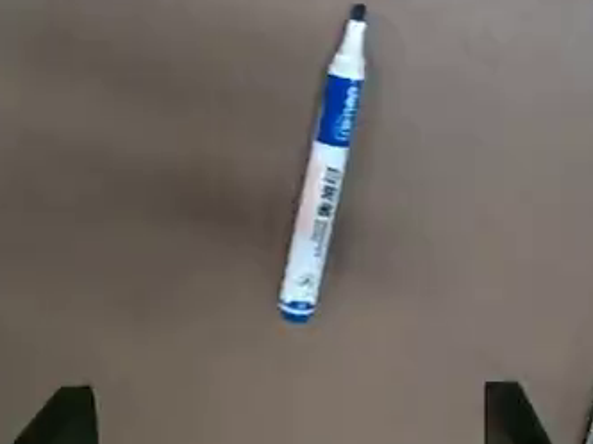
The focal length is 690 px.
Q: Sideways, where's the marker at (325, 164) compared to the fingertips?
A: 5mm to the right.
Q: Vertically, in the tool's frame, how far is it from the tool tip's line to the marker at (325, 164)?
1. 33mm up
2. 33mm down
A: 1
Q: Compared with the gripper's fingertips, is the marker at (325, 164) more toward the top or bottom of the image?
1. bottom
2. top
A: 2
